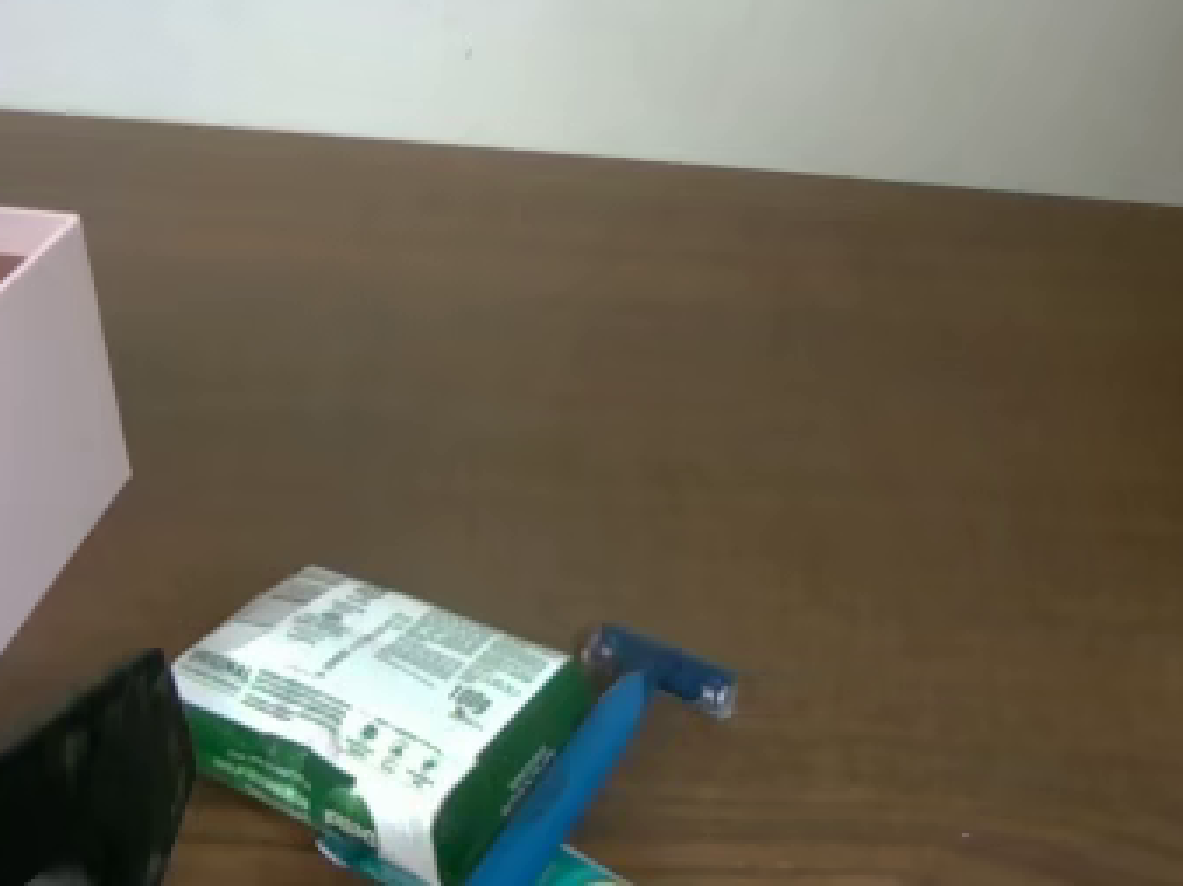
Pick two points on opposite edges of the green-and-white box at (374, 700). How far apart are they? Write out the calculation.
Actual size ~ 5.4 cm
Endpoints: (311, 826), (423, 604)
Size in pixels = sqrt((423 - 311)**2 + (826 - 604)**2) = 249 px
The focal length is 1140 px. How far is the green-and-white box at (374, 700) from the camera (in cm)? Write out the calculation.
Depth = focal length * actual size / size in pixels = 1140 * 5.4 / 249 = 24.7 cm
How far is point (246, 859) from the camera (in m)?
0.252
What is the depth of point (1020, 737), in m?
0.308
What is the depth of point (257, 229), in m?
0.511
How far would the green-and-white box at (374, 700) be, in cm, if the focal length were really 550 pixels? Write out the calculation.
Depth = focal length * actual size / size in pixels = 550 * 5.4 / 249 = 11.9 cm
